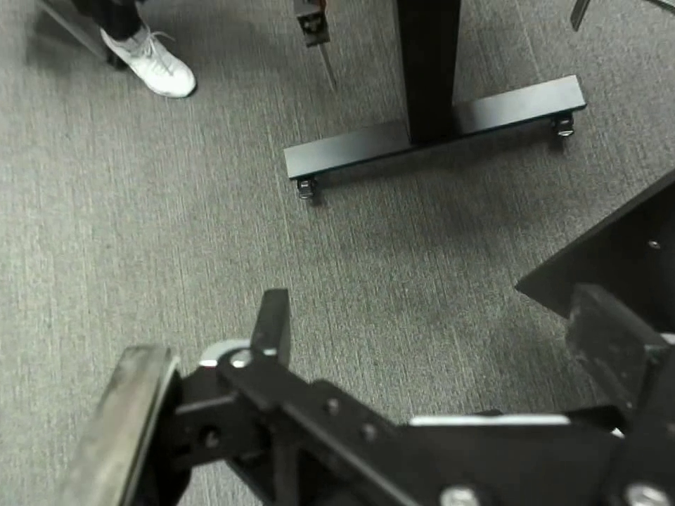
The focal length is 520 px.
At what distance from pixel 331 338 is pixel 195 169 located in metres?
0.512

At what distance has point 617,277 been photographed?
580mm

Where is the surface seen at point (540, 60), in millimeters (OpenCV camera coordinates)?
(443, -422, 1128)

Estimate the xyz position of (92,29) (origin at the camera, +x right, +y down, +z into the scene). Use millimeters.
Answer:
(-602, -550, 1269)

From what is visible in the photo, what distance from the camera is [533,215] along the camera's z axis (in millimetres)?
1067

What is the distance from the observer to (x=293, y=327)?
110.6 cm

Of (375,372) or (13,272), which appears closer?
(375,372)

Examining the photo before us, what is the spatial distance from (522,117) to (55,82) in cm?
115.0

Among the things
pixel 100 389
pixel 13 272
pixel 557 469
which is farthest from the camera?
pixel 13 272

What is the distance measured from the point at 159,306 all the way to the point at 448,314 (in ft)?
2.092

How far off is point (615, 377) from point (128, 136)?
1.313 meters

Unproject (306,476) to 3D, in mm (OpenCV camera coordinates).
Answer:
(-6, 44, 101)

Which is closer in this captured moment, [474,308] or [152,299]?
[474,308]

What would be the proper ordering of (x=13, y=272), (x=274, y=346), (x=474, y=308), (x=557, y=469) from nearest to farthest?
(x=557, y=469) < (x=274, y=346) < (x=474, y=308) < (x=13, y=272)

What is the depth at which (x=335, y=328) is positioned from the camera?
1.092 meters

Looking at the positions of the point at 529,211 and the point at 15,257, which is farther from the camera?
the point at 15,257

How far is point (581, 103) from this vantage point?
100.7 cm

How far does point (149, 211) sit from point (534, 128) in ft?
2.910

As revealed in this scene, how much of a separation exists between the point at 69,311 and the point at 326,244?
624 mm

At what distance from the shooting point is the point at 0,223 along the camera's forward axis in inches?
50.46

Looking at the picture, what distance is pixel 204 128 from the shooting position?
1.236 metres

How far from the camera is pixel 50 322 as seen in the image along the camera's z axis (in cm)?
120.6

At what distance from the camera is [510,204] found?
1.078 metres
